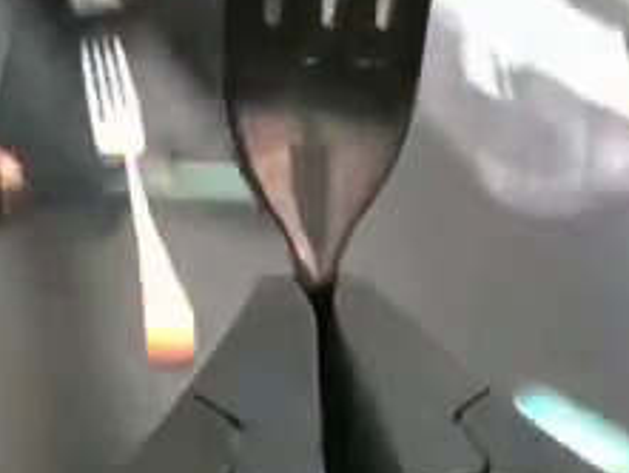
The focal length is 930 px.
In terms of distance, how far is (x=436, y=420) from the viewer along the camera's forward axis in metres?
0.07

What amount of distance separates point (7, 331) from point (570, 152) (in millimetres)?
289

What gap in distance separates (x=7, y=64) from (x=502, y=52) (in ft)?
1.33

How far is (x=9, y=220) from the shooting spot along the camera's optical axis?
437 millimetres

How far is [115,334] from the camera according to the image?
1.268 ft

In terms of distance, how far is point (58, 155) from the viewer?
0.19 m

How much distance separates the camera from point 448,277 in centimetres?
42.3

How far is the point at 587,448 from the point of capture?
1.168ft

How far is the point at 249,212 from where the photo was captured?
449 millimetres

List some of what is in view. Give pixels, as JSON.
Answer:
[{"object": "dark black fork", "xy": [325, 123]}]

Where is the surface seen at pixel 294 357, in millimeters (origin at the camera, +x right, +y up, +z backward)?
(-2, -11, -85)

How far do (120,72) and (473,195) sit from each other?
8.66 inches

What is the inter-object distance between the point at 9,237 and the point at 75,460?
13.2 cm

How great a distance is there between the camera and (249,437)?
70 mm

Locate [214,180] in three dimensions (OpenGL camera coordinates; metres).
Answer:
(-0.051, 0.028, -0.464)
